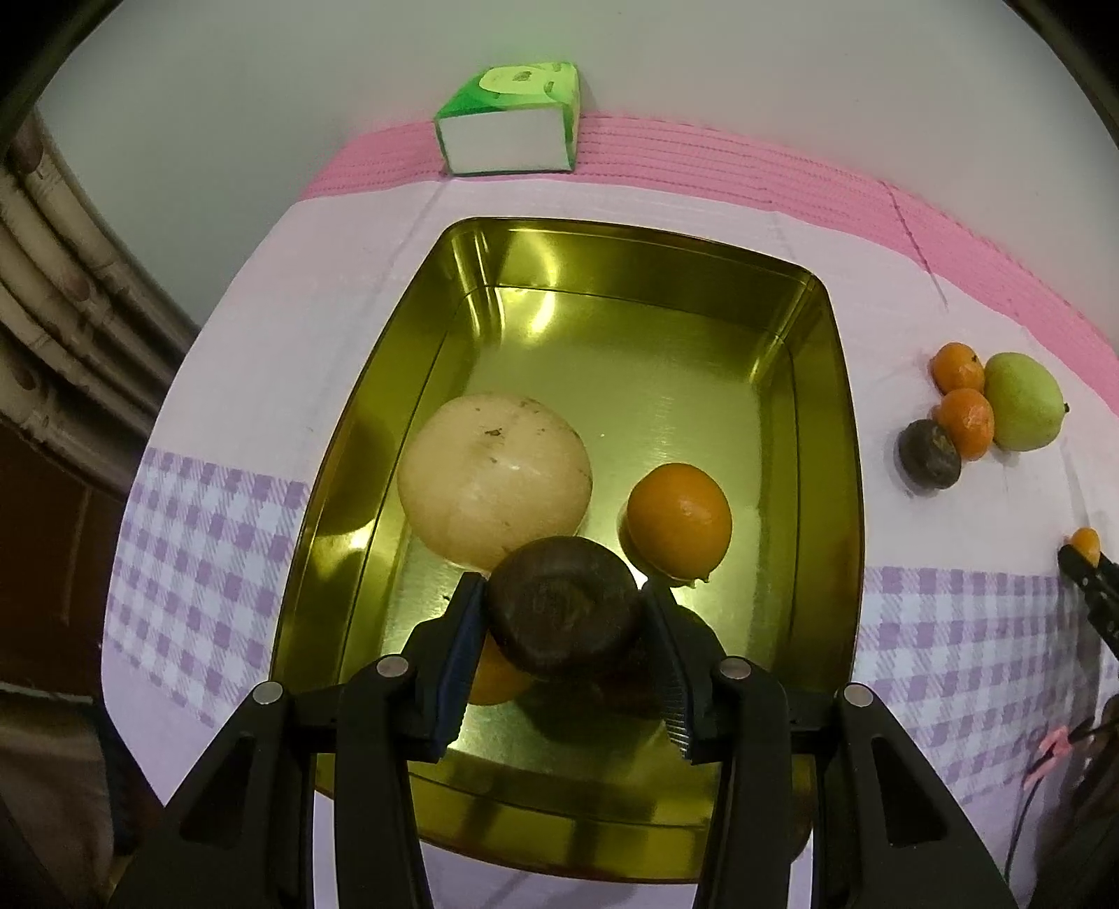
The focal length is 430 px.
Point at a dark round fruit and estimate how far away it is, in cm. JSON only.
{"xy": [561, 598], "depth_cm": 10.5}
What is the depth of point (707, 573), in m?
0.136
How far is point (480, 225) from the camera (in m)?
0.170
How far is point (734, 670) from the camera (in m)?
0.074
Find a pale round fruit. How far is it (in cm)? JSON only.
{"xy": [495, 475], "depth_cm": 12.3}
